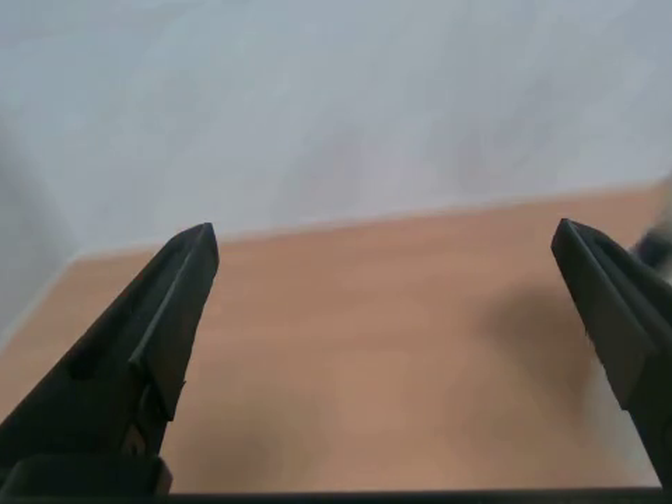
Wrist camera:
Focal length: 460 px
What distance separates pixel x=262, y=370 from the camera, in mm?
592 mm.
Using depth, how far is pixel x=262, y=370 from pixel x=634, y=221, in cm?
67.6 cm.
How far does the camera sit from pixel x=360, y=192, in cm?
90.7 cm.
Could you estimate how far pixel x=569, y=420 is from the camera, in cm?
46.8 cm.
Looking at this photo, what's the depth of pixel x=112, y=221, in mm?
938 mm.
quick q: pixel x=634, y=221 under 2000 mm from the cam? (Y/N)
Y.
